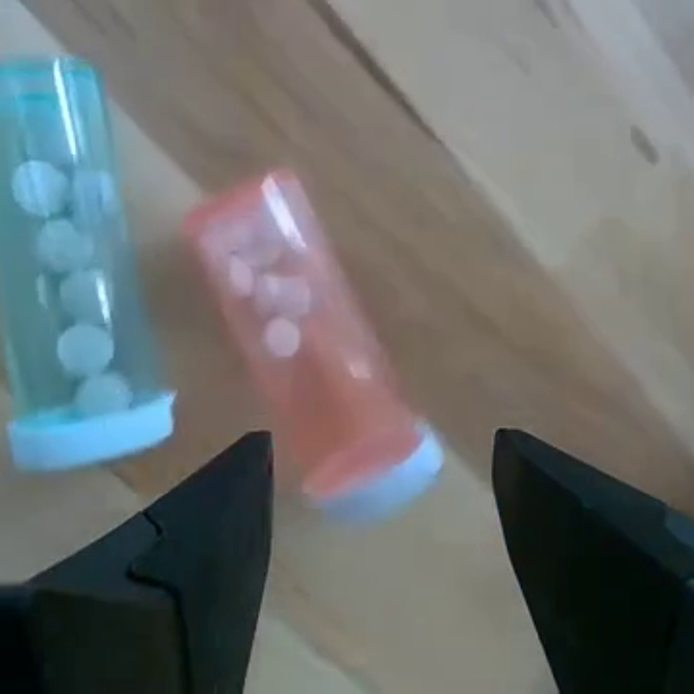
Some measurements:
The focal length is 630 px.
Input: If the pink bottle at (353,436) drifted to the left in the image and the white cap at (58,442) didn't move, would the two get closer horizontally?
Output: yes
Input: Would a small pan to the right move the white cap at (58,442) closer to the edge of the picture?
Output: yes
